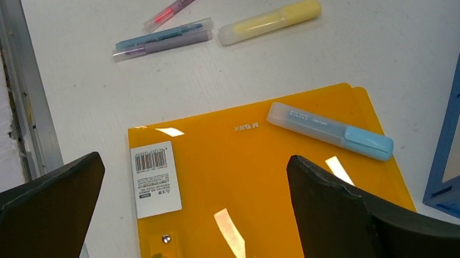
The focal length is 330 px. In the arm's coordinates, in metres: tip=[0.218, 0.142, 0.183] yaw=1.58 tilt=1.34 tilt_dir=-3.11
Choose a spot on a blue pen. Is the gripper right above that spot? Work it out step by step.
Blue pen: pixel (205, 24)
Going straight down, the gripper lands at: (219, 221)
Offset right in the image ~ -0.015 m
Offset up in the image ~ 0.230 m
Image right, in the arm's axes = (cos(yaw), sin(yaw)) = (cos(1.58), sin(1.58)) = (-0.009, 1.000)
Image up, in the arm's axes = (-sin(yaw), cos(yaw)) = (-1.000, -0.009)
Move = offset right * image right + offset up * image up = -0.015 * (-0.009, 1.000) + 0.230 * (-1.000, -0.009) = (-0.230, -0.017) m
Target = tip + move = (0.218, 0.142) + (-0.230, -0.017) = (-0.012, 0.125) m
Length of the move = sqrt((-0.230)**2 + (-0.017)**2) = 0.231 m
Lined up (within 0.02 m)? 0.231 >= 0.02, so no
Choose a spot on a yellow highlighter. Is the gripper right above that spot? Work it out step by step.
Yellow highlighter: pixel (301, 12)
Going straight down, the gripper lands at: (219, 221)
Offset right in the image ~ 0.096 m
Offset up in the image ~ 0.227 m
Image right, in the arm's axes = (cos(yaw), sin(yaw)) = (cos(1.58), sin(1.58)) = (-0.009, 1.000)
Image up, in the arm's axes = (-sin(yaw), cos(yaw)) = (-1.000, -0.009)
Move = offset right * image right + offset up * image up = 0.096 * (-0.009, 1.000) + 0.227 * (-1.000, -0.009) = (-0.228, 0.094) m
Target = tip + move = (0.218, 0.142) + (-0.228, 0.094) = (-0.010, 0.236) m
Length of the move = sqrt((-0.228)**2 + 0.094**2) = 0.247 m
Lined up (within 0.02 m)? 0.247 >= 0.02, so no
